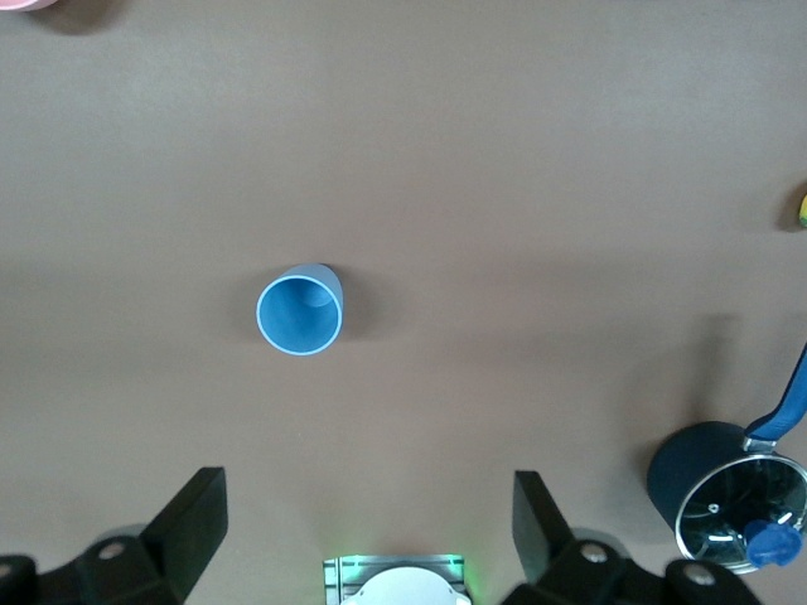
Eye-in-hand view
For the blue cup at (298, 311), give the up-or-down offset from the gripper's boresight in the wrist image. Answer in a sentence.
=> In the eye-in-hand camera, the up/down gap between the gripper's aim and the blue cup at (298, 311) is 0.9 centimetres up.
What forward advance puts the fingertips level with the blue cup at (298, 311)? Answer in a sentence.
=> The approach depth from the fingertips to the blue cup at (298, 311) is about 37.3 centimetres.
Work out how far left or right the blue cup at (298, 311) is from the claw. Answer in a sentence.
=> Centering the tool tip on the blue cup at (298, 311) calls for a sideways translation of 10.4 centimetres to the left.
